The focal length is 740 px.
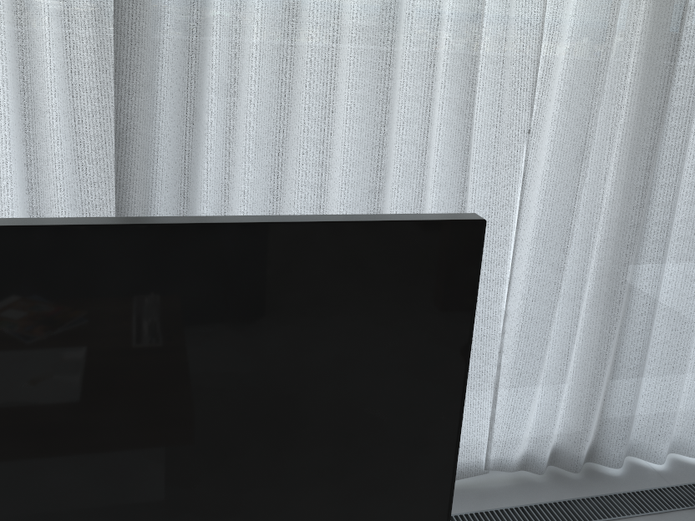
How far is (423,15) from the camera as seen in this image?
186 centimetres

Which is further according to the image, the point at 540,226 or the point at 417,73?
the point at 540,226

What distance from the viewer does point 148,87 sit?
1.75 metres

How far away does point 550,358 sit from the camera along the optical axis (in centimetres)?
236

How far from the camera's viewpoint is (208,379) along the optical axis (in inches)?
21.8

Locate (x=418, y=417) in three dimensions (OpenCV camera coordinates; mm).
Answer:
(58, 128, 618)

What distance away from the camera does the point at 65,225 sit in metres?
0.49

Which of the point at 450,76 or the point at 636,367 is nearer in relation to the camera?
the point at 450,76

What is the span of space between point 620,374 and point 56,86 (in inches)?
74.9

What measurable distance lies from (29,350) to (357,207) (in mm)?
1511

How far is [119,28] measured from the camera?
1.66 meters

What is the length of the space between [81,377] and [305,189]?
1.44 meters

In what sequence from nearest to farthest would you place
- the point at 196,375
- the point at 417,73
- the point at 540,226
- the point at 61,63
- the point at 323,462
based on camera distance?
1. the point at 196,375
2. the point at 323,462
3. the point at 61,63
4. the point at 417,73
5. the point at 540,226

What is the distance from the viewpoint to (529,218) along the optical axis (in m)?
2.15

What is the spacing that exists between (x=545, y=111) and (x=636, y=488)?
4.20 feet

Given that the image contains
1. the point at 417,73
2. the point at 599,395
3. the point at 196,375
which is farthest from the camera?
the point at 599,395

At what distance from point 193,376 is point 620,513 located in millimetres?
2145

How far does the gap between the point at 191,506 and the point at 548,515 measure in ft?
6.42

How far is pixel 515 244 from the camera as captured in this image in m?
2.15

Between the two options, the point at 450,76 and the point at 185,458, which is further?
the point at 450,76

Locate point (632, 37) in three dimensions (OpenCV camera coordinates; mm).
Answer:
(797, -623, 2016)

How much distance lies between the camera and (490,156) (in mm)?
2037

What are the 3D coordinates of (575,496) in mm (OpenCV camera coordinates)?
(713, 735, 2397)
